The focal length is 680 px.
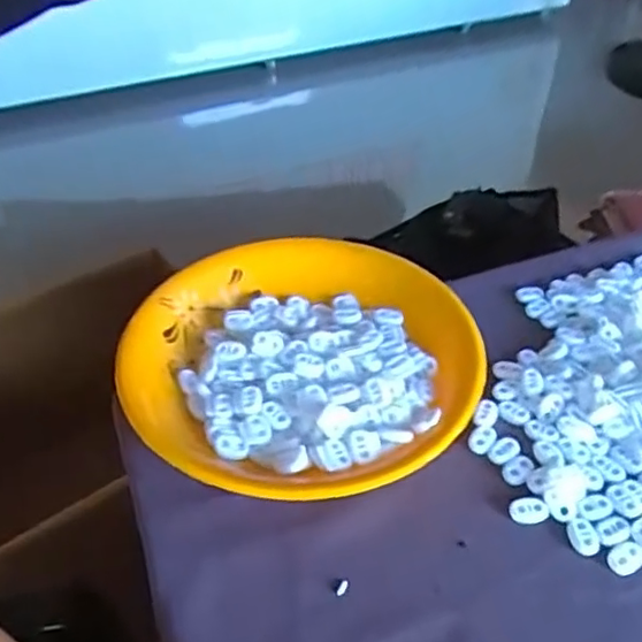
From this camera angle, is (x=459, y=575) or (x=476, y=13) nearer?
(x=459, y=575)

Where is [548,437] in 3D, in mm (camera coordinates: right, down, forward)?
(151, 78, 451)

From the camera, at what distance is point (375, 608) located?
0.37 m

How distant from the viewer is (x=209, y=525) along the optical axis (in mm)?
410

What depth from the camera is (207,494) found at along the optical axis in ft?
1.41

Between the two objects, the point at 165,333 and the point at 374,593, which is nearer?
the point at 374,593

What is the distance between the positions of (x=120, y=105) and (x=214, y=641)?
2.17 meters

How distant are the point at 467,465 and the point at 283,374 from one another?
13.6cm

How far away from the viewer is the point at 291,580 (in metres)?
0.38

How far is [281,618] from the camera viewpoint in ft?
1.20

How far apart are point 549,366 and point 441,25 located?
7.989 ft

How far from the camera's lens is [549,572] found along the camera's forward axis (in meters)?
0.39

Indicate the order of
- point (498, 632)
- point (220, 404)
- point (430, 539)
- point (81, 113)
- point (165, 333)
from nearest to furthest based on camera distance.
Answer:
point (498, 632) → point (430, 539) → point (220, 404) → point (165, 333) → point (81, 113)

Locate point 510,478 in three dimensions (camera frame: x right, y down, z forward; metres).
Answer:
(0.119, 0.099, 0.429)

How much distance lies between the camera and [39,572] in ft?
2.04

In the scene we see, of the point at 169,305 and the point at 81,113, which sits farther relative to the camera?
the point at 81,113

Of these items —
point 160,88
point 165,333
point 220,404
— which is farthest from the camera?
point 160,88

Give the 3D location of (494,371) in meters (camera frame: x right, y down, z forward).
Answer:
(0.127, 0.037, 0.498)

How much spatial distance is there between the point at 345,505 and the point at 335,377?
87 mm

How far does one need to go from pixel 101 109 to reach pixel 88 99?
62 mm

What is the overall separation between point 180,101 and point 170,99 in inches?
2.19

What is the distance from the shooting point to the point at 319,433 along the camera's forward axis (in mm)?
423

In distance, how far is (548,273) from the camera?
60.2 centimetres
